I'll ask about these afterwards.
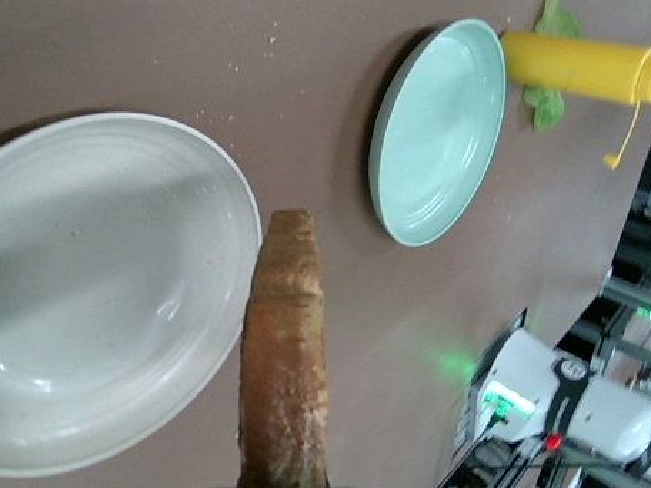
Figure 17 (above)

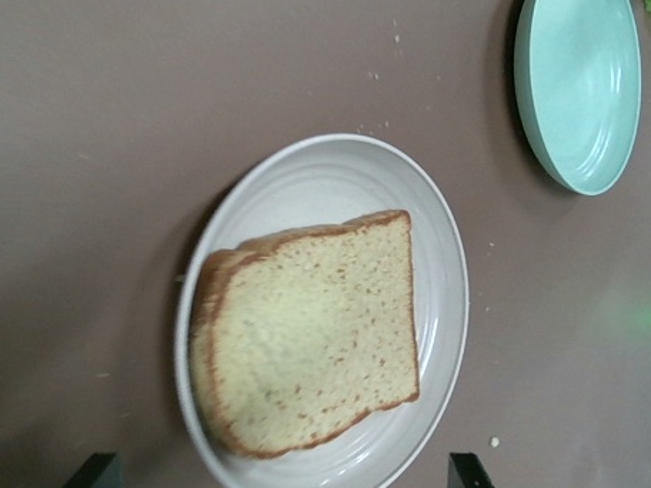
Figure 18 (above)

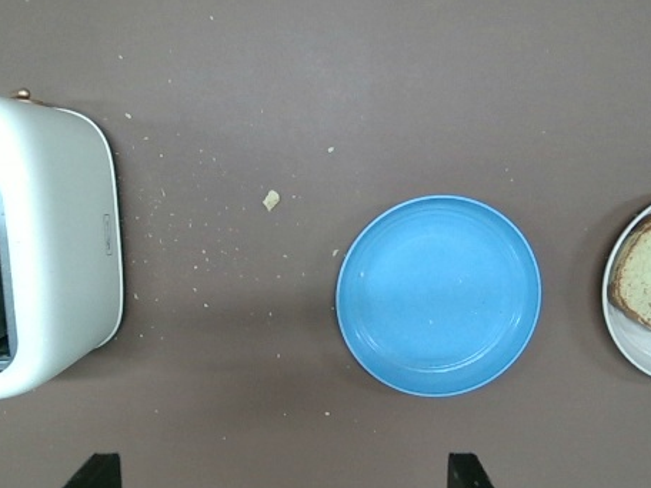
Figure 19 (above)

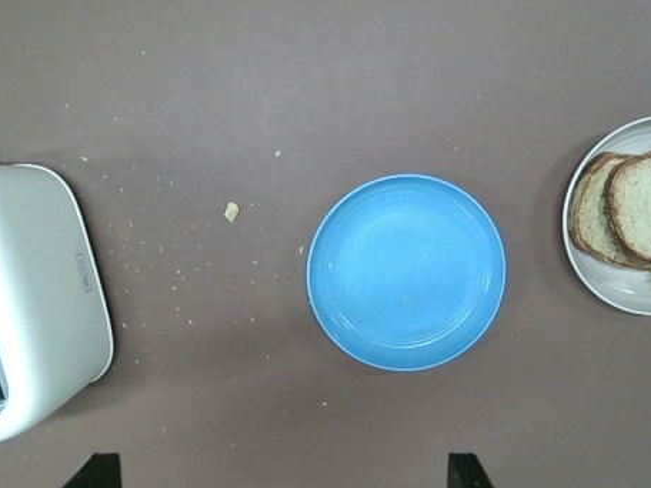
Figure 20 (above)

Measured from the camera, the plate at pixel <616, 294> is 0.563 m away.
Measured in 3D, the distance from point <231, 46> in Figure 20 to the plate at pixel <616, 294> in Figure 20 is 0.461 m.
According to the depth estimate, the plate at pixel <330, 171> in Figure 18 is 0.294 m from the camera.
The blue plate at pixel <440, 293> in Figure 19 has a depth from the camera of 0.550 m.
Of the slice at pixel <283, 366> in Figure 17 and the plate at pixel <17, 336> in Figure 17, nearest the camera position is the slice.
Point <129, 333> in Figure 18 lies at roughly 0.239 m from the camera.
